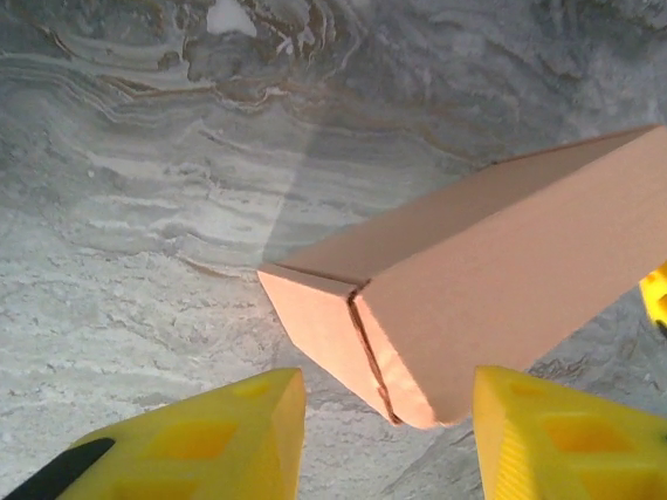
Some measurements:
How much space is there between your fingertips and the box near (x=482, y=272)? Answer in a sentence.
The Euclidean distance from the gripper fingertips to the box is 0.052 meters.

